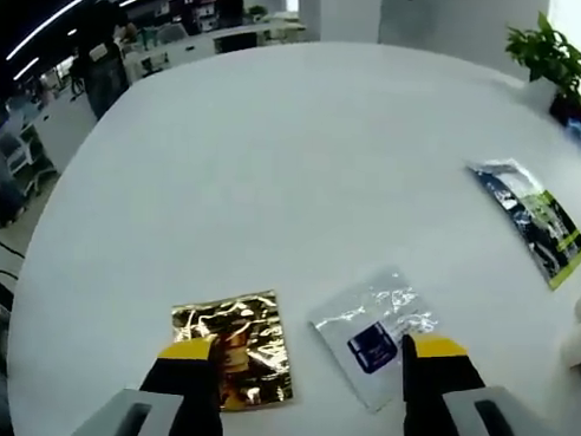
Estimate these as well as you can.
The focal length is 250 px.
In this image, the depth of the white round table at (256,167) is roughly 21.8 cm.
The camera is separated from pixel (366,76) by 41.5 cm.
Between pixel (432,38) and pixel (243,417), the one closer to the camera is pixel (243,417).
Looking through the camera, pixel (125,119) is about 36.5 cm away.
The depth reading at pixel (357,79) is 39.3 cm.
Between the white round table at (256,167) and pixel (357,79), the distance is 30.8 cm.
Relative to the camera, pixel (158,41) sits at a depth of 234.0 cm.
